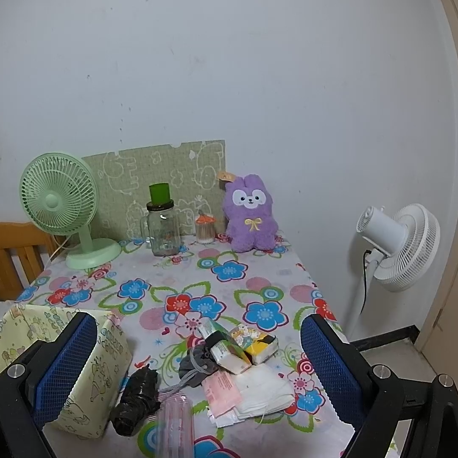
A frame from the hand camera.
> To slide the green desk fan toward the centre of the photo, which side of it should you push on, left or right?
left
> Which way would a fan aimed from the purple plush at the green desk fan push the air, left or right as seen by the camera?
left
